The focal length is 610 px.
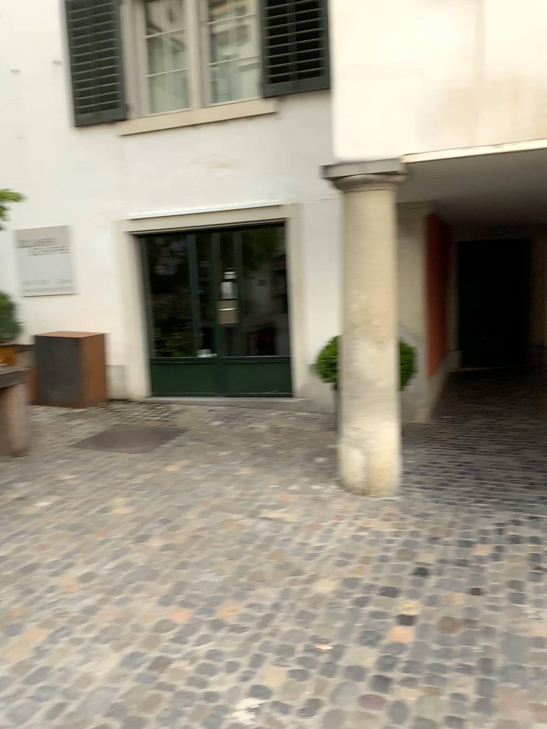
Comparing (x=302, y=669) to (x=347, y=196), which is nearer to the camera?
(x=302, y=669)

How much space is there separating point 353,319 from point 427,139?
1212mm

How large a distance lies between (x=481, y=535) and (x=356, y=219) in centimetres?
210

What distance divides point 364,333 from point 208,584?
1929 millimetres

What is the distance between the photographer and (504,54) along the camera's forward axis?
358cm

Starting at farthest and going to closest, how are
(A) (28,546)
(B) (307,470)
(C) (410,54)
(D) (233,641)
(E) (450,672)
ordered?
(B) (307,470) > (C) (410,54) > (A) (28,546) > (D) (233,641) > (E) (450,672)

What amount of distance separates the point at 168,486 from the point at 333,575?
163 cm

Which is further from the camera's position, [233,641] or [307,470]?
[307,470]

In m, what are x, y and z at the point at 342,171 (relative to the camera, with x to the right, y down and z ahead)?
(0.43, -1.23, 3.90)

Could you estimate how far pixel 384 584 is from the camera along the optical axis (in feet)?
9.78

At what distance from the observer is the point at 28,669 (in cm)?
237

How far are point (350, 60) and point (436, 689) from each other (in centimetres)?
355

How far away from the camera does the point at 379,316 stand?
4.08 m

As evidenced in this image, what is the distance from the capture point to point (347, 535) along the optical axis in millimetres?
3541

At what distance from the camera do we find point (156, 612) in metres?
2.74

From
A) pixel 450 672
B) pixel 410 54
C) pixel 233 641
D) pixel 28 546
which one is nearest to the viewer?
pixel 450 672

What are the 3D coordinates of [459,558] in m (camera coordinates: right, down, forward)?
(0.98, 1.04, 3.23)

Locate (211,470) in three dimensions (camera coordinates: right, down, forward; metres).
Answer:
(-0.49, 0.83, 4.68)

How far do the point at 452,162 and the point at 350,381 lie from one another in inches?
60.7

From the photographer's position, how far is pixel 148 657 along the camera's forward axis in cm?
242

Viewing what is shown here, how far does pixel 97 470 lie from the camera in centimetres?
470

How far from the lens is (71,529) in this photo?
11.9 ft

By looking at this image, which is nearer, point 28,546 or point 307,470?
point 28,546
